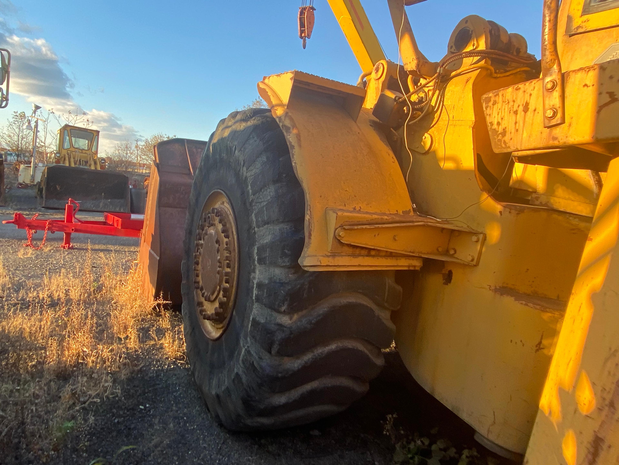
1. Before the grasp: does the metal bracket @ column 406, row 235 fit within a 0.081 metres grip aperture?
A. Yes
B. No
B.
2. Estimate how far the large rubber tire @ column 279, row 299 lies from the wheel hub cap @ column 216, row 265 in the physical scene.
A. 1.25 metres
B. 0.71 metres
B.
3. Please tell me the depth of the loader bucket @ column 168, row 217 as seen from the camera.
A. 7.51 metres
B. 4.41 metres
B.
